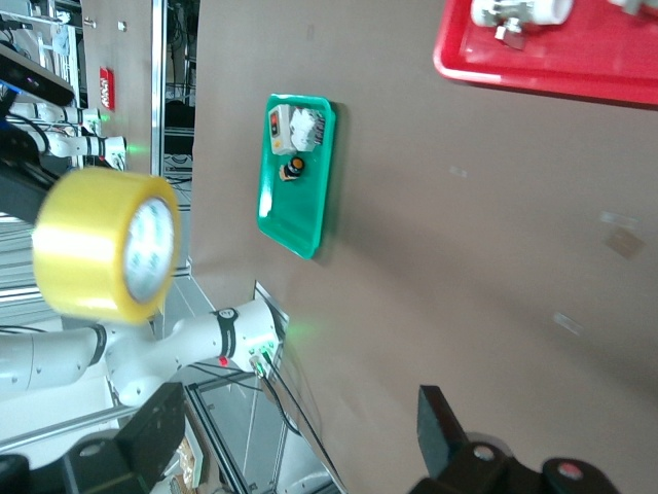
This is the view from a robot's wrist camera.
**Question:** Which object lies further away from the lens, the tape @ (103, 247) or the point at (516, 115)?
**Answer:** The point at (516, 115).

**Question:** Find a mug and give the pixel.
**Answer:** Not in this picture.

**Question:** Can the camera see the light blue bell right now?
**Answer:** No.

